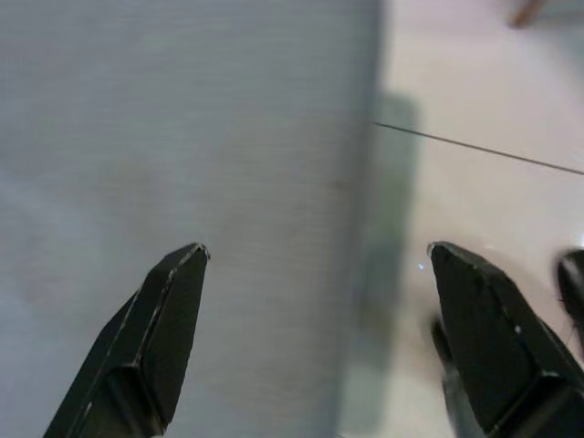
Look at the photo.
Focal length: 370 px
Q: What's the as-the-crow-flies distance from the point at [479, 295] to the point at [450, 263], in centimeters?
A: 1.7 cm
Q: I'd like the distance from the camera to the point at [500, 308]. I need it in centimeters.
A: 7.7 cm
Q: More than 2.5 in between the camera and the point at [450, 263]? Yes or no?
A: yes
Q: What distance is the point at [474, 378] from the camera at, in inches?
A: 3.3 in
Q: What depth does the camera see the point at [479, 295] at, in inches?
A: 3.3 in
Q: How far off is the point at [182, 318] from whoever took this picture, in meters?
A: 0.090 m
